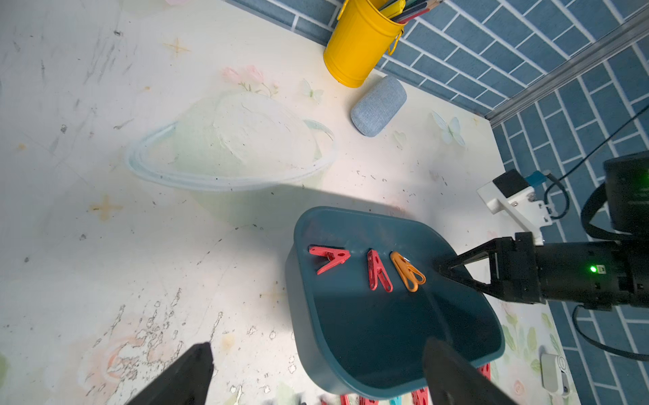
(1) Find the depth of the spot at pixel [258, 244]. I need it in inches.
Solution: 10.8
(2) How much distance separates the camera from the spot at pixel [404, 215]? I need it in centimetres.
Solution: 40.1
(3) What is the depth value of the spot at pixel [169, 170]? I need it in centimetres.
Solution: 25.5
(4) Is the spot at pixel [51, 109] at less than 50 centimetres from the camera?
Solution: Yep.
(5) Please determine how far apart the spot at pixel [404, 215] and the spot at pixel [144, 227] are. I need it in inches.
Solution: 14.6
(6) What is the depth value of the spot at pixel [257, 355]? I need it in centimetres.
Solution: 24.1
